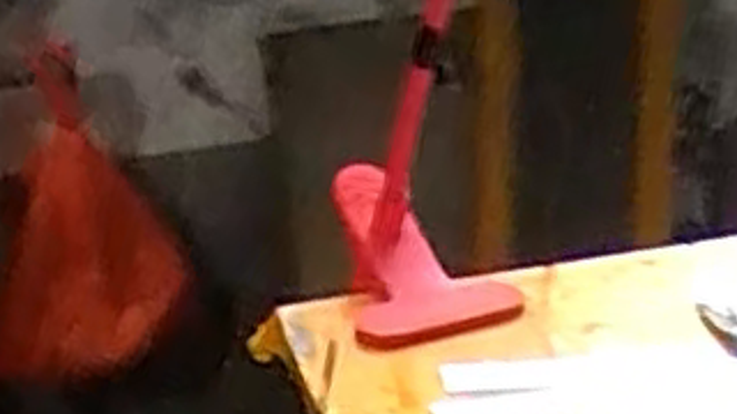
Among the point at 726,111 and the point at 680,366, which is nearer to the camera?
the point at 680,366

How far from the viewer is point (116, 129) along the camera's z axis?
1.58 m

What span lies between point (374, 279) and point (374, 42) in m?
0.97

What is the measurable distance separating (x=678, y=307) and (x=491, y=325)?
0.08 metres

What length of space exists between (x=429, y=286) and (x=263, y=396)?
1.04 m

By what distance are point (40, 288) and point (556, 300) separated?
40.46 inches

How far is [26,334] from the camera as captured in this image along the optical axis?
5.024 ft

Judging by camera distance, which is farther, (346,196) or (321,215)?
(321,215)

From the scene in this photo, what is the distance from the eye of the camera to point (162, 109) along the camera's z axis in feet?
5.14

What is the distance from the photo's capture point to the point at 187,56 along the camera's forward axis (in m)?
1.59

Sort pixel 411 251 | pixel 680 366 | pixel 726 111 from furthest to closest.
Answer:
pixel 726 111 > pixel 411 251 > pixel 680 366

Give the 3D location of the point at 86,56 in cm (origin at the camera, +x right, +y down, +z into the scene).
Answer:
(-31.5, -16.8, 152.4)

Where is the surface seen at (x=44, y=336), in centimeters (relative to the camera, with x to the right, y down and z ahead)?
(-36.5, 14.7, 152.8)

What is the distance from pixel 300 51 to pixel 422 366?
3.502 feet

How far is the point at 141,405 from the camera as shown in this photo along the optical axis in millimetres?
1659

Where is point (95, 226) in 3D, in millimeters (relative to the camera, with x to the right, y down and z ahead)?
(-298, 21, 1482)

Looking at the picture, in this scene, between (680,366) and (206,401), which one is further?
(206,401)

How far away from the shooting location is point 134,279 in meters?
1.49

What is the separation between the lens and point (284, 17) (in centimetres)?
157.5

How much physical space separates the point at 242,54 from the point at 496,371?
109.4 cm

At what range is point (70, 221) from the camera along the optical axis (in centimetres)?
149.2

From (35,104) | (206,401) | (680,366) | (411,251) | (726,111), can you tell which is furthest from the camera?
(726,111)

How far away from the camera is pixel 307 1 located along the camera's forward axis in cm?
157.2
